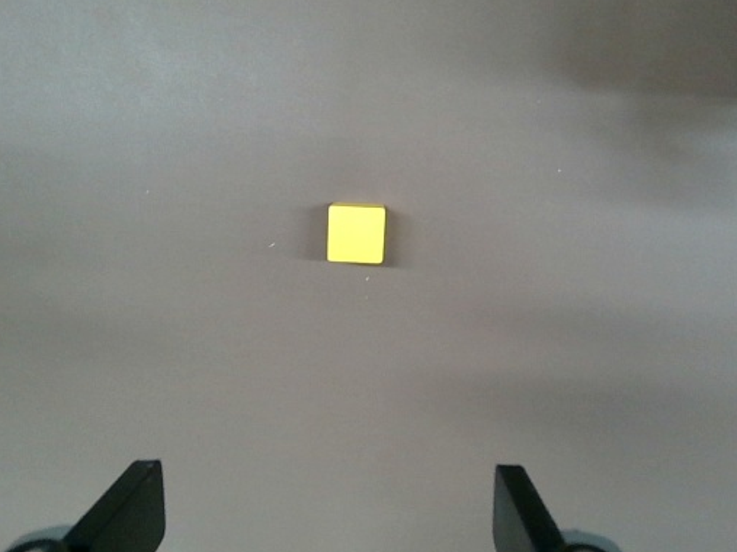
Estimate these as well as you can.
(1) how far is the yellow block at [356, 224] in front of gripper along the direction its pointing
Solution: The approach-axis offset between the TCP and the yellow block at [356, 224] is 34.9 cm.
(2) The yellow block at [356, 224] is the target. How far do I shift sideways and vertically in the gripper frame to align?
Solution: In the gripper's frame, pointing the fingers straight at the yellow block at [356, 224] calls for a shift of 0.1 cm to the right and 6.4 cm up.
